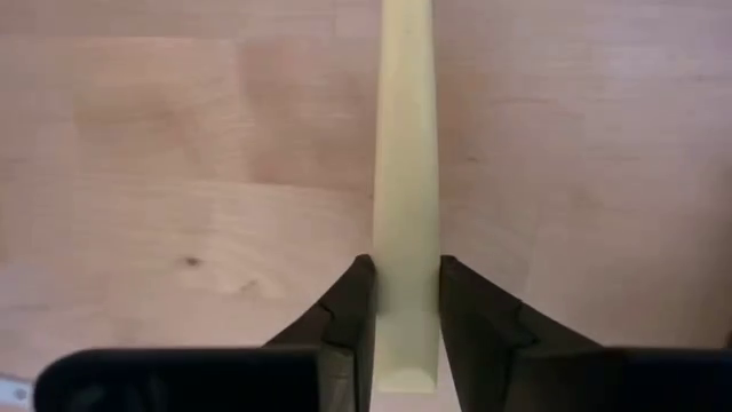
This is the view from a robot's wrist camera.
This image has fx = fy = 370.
- closer: point x=281, y=184 or the pale yellow handle at x=406, y=172: the pale yellow handle at x=406, y=172
- dist point x=644, y=42 to the pale yellow handle at x=406, y=172: 0.074 m
- point x=644, y=42 depth: 0.100 m
- depth order point x=95, y=184 vs point x=343, y=58 - farther: point x=95, y=184
- point x=47, y=109 or point x=405, y=326 in front: point x=405, y=326
